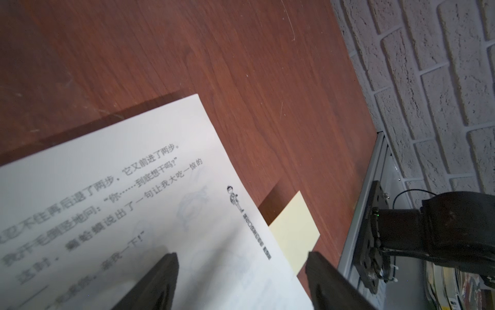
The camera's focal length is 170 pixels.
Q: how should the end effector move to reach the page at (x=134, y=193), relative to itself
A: Left: 6.1 centimeters; up: 2.8 centimeters; forward: 1.6 centimeters
